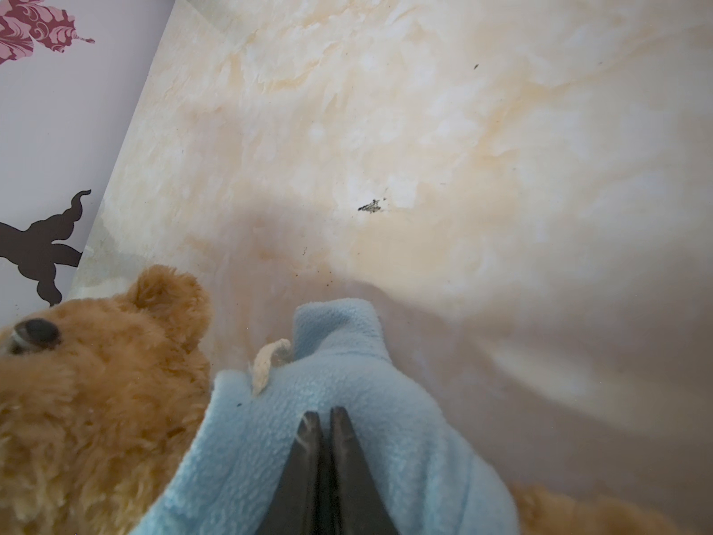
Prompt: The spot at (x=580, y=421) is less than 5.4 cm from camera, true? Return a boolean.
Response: false

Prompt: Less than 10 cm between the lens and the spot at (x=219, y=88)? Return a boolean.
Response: false

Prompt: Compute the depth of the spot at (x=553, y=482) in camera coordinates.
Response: 10.5 cm

